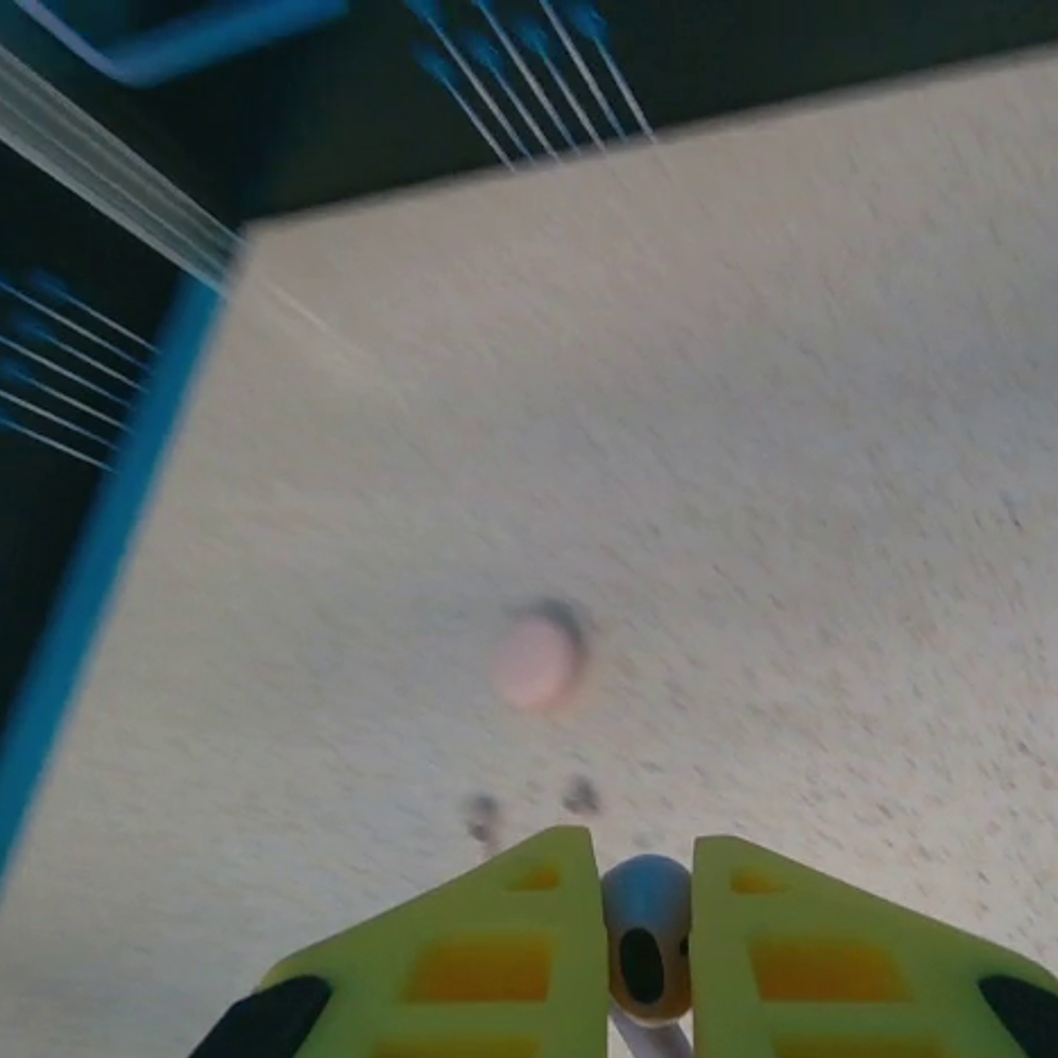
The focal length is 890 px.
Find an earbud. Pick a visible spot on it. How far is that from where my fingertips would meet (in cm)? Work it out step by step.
Where the fingertips would meet: pixel (650, 882), depth ≈ 9.3 cm
Earbud: pixel (646, 889), depth ≈ 8.9 cm
Ahead = object depth - fingertip depth = 8.9 - 9.3 = -0.4 cm
Right of the fingertips ≈ 0.0 cm
Down from the fingertips ≈ -0.1 cm
Straight-line distance = sqrt(ahead^2 + right^2 + down^2) = sqrt((-0.4)^2 + 0.0^2 + (-0.1)^2) = 0.4 cm
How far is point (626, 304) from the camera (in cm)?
52.2
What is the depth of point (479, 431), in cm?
53.8
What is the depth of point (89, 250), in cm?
69.9
